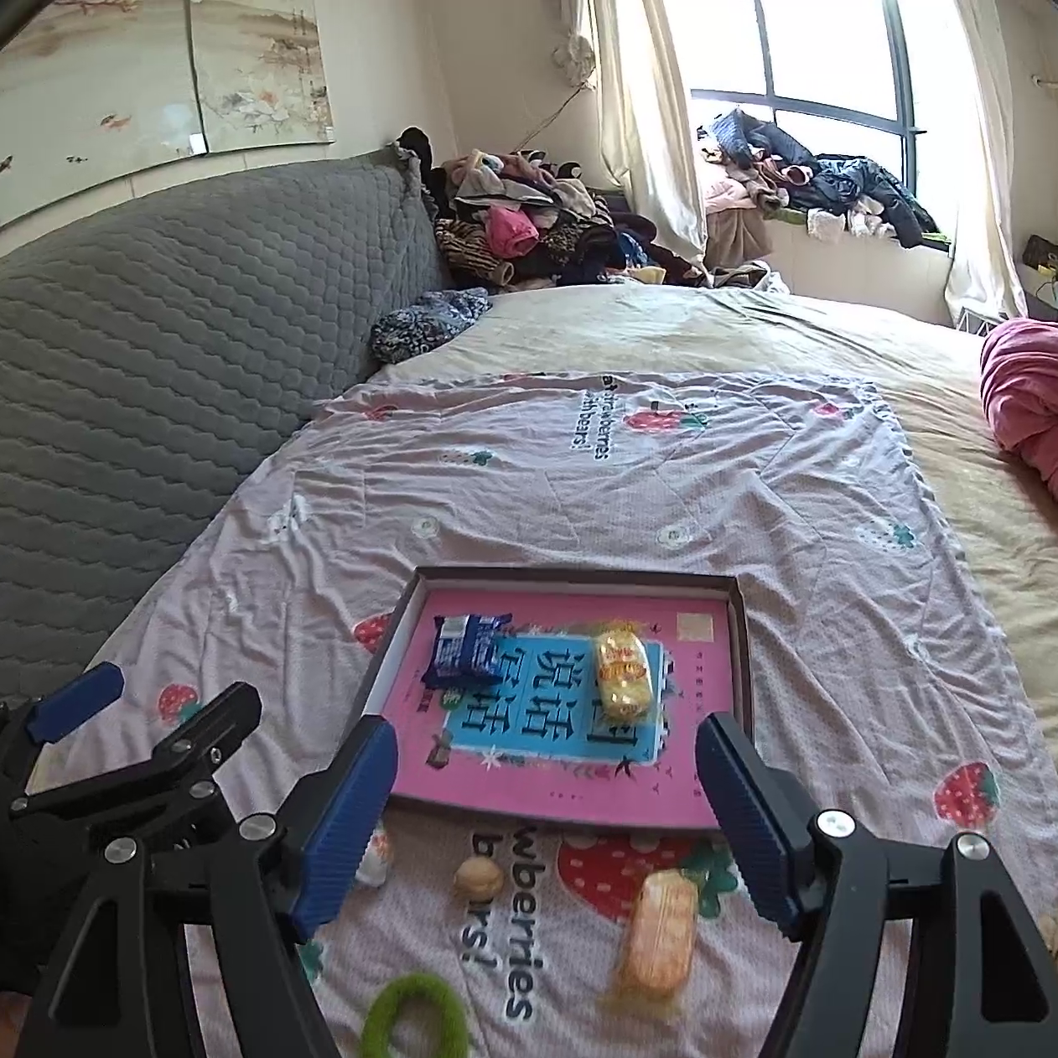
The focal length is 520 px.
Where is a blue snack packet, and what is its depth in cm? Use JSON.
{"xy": [464, 641], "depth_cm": 42.9}
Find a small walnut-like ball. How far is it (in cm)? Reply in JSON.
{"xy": [478, 879], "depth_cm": 29.3}
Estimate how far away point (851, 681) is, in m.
0.374
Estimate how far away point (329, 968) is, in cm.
25.6
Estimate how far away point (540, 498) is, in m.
0.580
